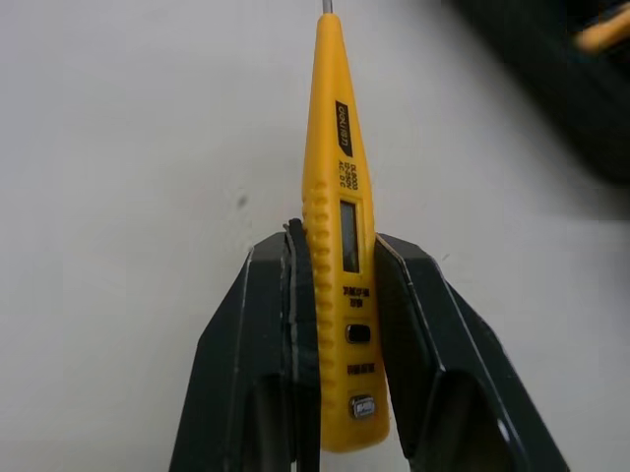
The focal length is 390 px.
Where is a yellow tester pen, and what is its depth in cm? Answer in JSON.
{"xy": [331, 147], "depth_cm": 9.6}
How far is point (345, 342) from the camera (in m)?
0.078
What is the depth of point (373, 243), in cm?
8.9
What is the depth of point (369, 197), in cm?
9.4
